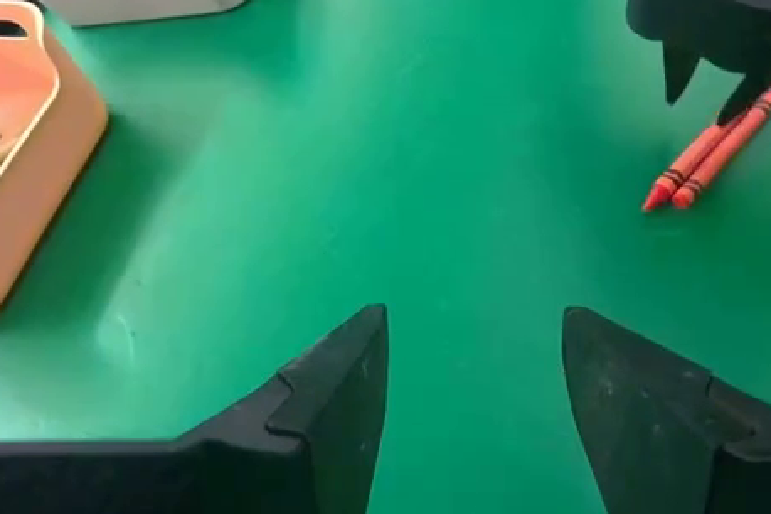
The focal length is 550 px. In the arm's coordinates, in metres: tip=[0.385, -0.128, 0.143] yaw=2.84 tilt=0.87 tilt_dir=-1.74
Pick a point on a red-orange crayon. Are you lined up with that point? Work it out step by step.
Red-orange crayon: at (685, 201)
Where the gripper would land if it went straight down: (506, 442)
Error right in the picture ≈ 0.093 m
Error up in the picture ≈ 0.103 m
Picture right, in the arm's axes = (cos(yaw), sin(yaw)) = (cos(2.84), sin(2.84)) = (-0.955, 0.297)
Picture up, in the arm's axes = (-sin(yaw), cos(yaw)) = (-0.297, -0.955)
Move = error right · picture right + error up · picture up = 0.093 · (-0.955, 0.297) + 0.103 · (-0.297, -0.955) = (-0.119, -0.071) m
Goal = tip + move = (0.385, -0.128) + (-0.119, -0.071) = (0.266, -0.199) m
Distance to move = √((-0.119)² + (-0.071)²) = 0.139 m
Lined up (within 0.02 m)? 0.139 ≥ 0.02, so no
